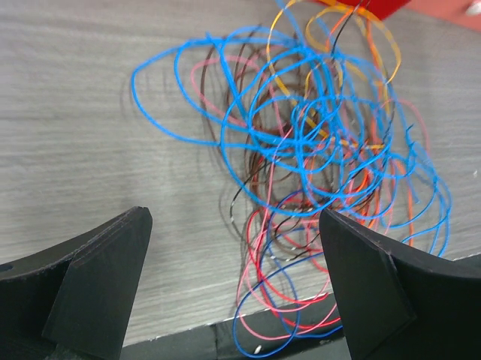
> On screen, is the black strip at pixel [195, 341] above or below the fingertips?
below
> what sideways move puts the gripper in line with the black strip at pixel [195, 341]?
3.3cm left
